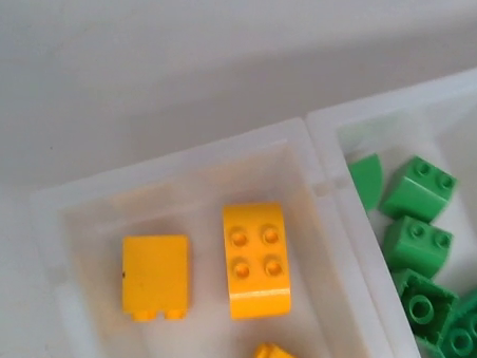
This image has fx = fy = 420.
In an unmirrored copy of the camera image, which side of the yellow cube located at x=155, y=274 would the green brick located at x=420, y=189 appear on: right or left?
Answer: right
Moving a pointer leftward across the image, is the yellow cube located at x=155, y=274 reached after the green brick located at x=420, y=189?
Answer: yes
